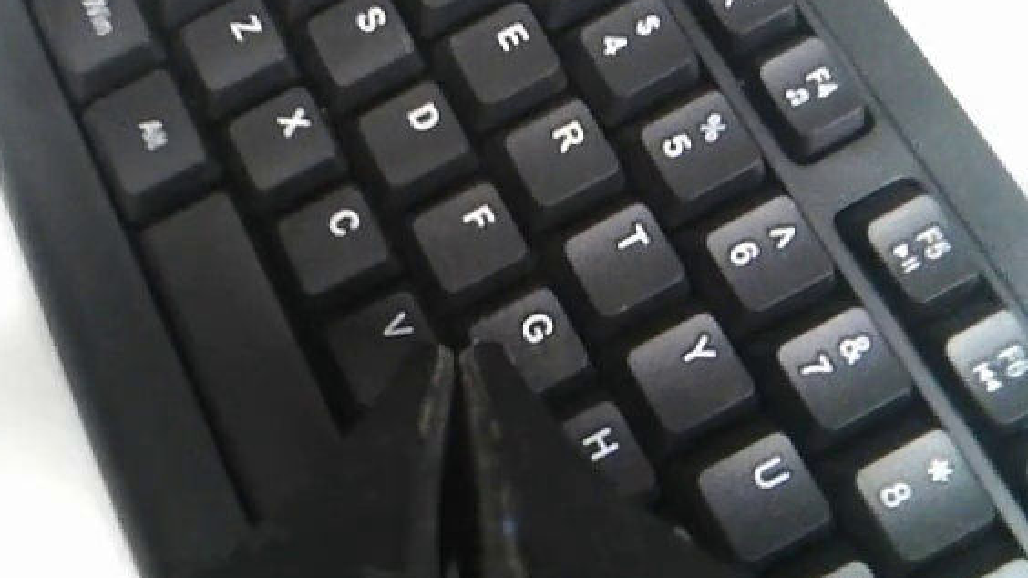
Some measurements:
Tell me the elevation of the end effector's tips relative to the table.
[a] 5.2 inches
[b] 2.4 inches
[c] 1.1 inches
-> [c] 1.1 inches
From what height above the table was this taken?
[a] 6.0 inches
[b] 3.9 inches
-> [a] 6.0 inches
